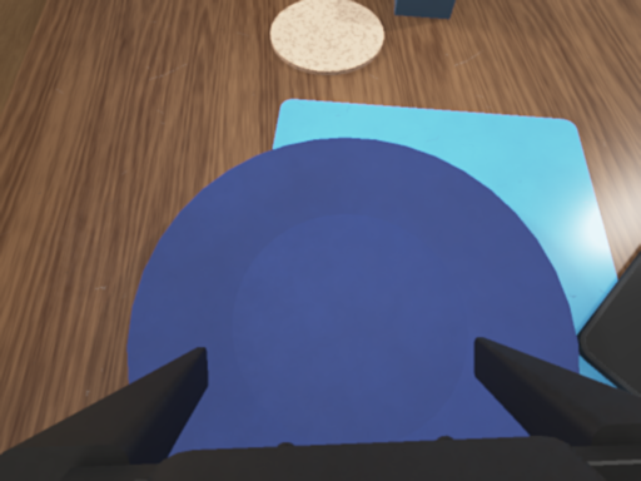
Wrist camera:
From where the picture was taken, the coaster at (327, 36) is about 334 millimeters away.
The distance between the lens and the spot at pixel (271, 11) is 355 millimeters.
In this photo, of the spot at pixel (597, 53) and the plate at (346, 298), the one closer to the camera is the plate at (346, 298).
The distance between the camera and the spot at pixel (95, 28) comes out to 343 millimeters.
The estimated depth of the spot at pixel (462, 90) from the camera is 311 millimeters.
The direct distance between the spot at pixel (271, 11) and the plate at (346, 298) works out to 286 millimeters.
